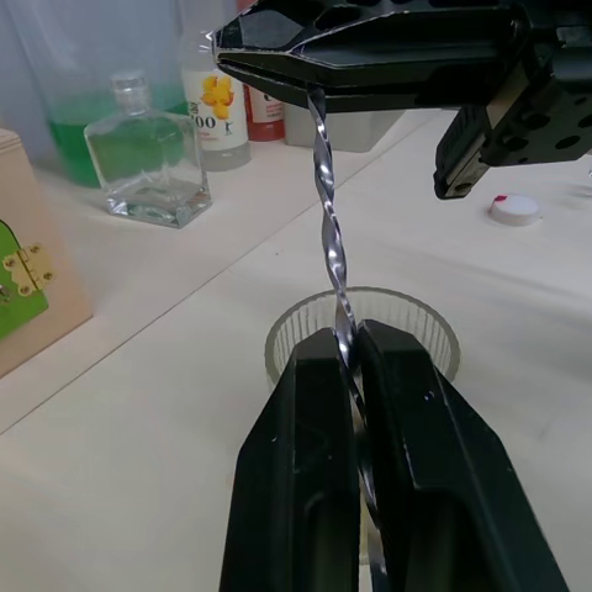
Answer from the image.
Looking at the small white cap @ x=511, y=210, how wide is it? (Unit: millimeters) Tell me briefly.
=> The small white cap @ x=511, y=210 has a width of 39 millimetres.
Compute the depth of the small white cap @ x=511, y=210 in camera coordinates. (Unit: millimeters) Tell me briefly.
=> The camera is separated from the small white cap @ x=511, y=210 by 401 millimetres.
